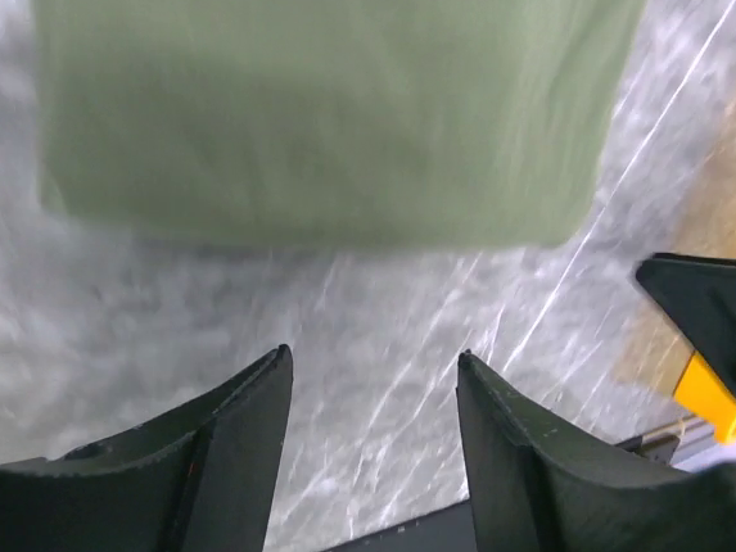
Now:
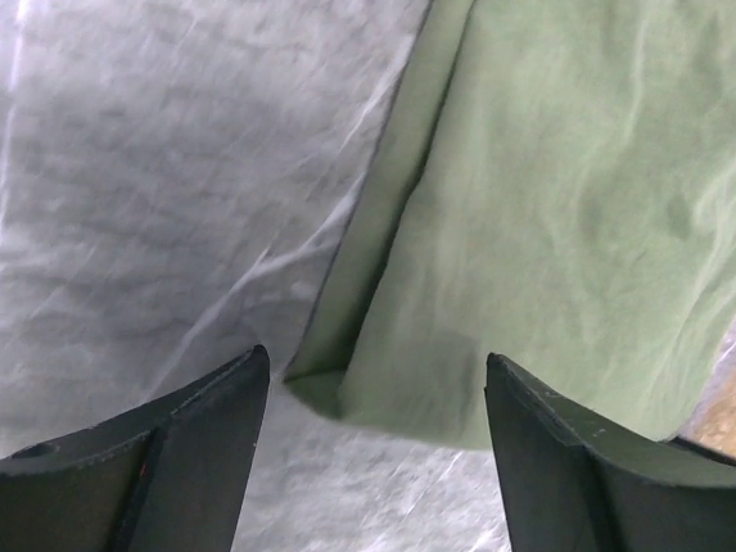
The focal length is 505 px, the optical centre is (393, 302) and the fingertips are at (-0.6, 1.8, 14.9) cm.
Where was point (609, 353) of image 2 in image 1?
[430, 111]
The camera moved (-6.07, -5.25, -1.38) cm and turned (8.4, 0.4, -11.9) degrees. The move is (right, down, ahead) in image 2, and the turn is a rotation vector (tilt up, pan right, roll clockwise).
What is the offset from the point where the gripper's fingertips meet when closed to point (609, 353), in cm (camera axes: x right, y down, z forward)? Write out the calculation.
Match in image 1: (430, 111)
Lens distortion: small
Corrected for the turn = (430, 111) rotated by (-8.4, -0.4, 11.9) degrees = (455, 202)
Parallax in x = 455 - 609 = -154 px
Pixels from centre = 455 - 393 = 62 px
Depth = (focal length × move right - pixels from centre × move ahead) / parallax = (505 × (-6.07) - 62 × (-1.38)) / (-154) = (-3065.35 - (-85.56)) / (-154) = -2979.79 / (-154) = 19.3 cm
Right of the camera = (x - centre x) × depth / focal length = (609 - 393) × 19.3 / 505 = 8.3 cm
Down from the camera = (y - centre y) × depth / focal length = (353 - 302) × 19.3 / 505 = 1.9 cm
Offset = (right, down, depth) - fingertips = (8.3, 1.9, 19.3) - (-0.6, 1.8, 14.9) = (8.9, 0.1, 4.4) cm
If I closed now, would that point be between the fingertips? no
